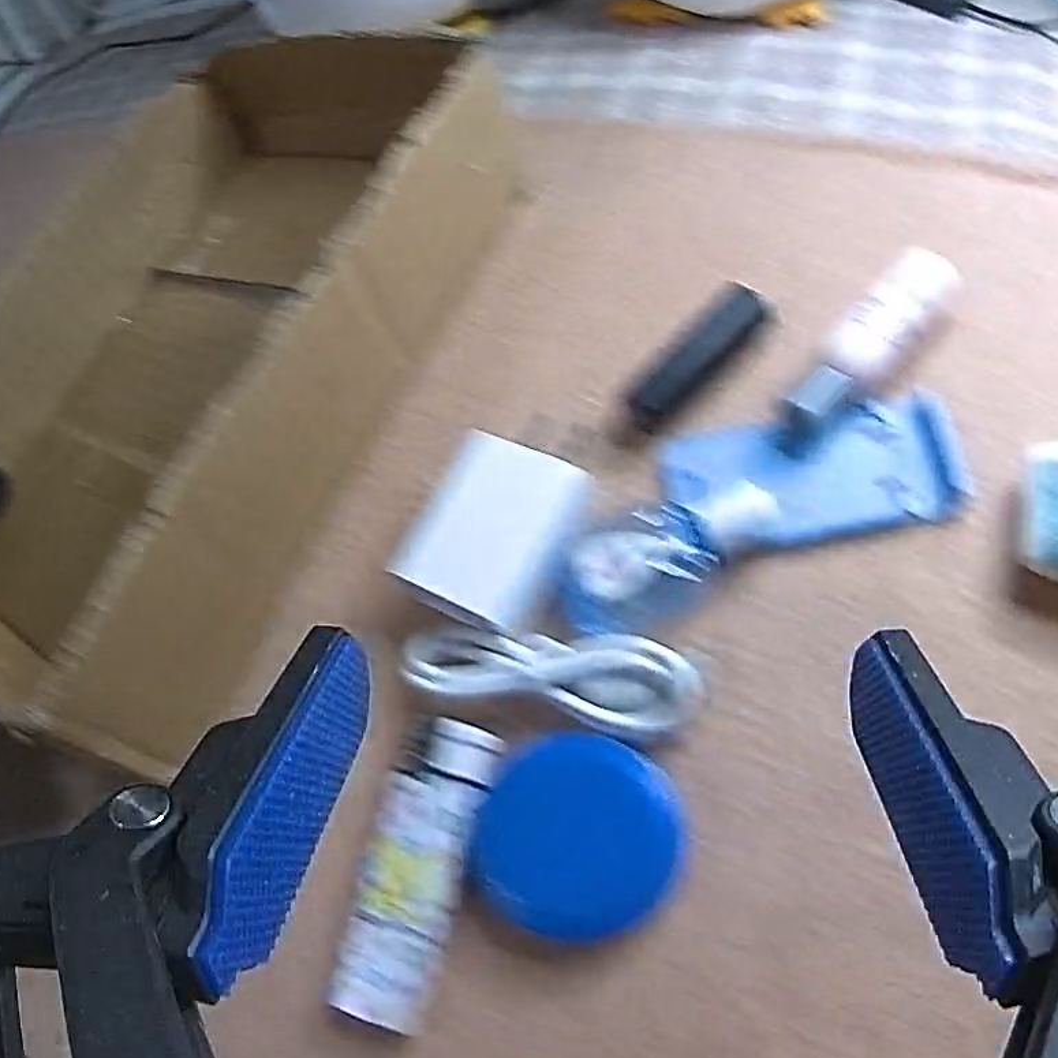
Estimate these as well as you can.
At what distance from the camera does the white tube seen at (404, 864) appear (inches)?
7.1in, roughly.

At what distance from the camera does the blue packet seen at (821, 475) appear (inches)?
8.8in, roughly.

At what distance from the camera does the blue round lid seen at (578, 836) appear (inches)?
6.9in, roughly.

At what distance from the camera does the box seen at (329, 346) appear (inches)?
8.9in, roughly.

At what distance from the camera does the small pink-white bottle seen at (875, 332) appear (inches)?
8.9in, roughly.

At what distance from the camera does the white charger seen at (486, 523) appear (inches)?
8.4in, roughly.

